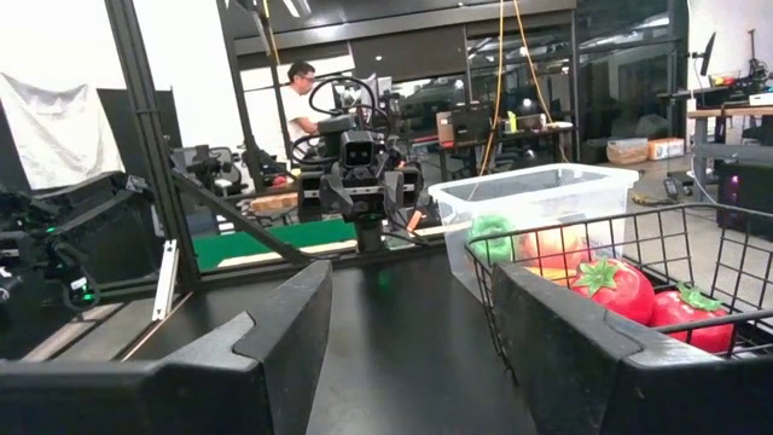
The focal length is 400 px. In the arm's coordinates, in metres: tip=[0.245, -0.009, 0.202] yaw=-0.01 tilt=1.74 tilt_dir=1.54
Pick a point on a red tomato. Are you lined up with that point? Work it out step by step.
Red tomato: pixel (610, 282)
Going straight down, the gripper lands: below the picture
Gap right in the picture ≈ 0.177 m
Gap up in the picture ≈ 0.228 m
Picture right, in the arm's axes = (cos(yaw), sin(yaw)) = (cos(-0.01), sin(-0.01)) = (1.000, -0.010)
Picture up, in the arm's axes = (-sin(yaw), cos(yaw)) = (0.010, 1.000)
Move = gap right * picture right + gap up * picture up = 0.177 * (1.000, -0.010) + 0.228 * (0.010, 1.000) = (0.179, 0.226) m
Goal = tip + move = (0.245, -0.009) + (0.179, 0.226) = (0.424, 0.217) m
Length of the move = sqrt(0.179^2 + 0.226^2) = 0.288 m
Lined up (within 0.02 m)? 0.288 >= 0.02, so no
